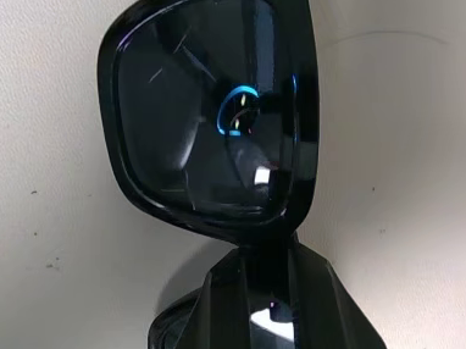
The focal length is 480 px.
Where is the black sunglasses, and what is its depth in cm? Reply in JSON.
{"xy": [204, 131], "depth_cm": 12.2}
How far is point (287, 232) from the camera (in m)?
0.13
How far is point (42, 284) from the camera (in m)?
0.15
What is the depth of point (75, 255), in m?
0.14
